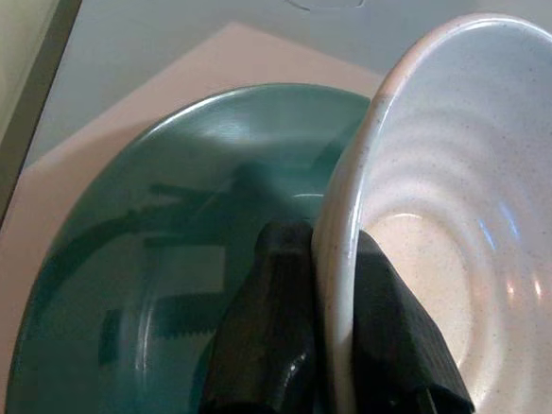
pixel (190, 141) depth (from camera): 5.9 in
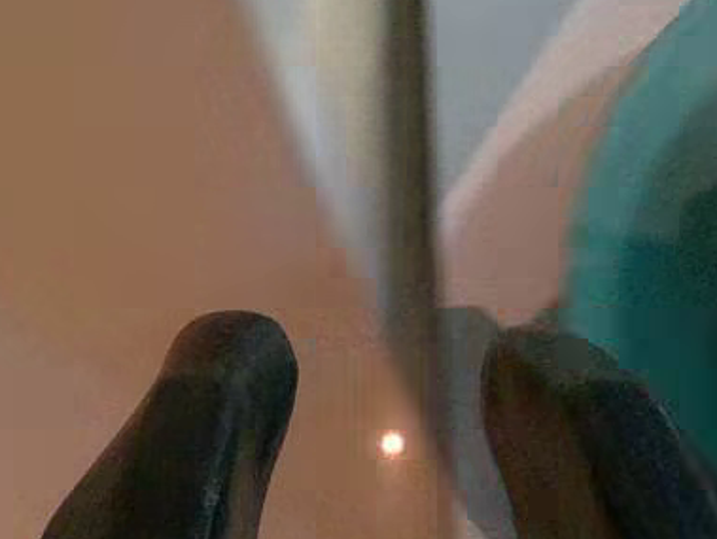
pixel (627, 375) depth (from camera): 3.1 in
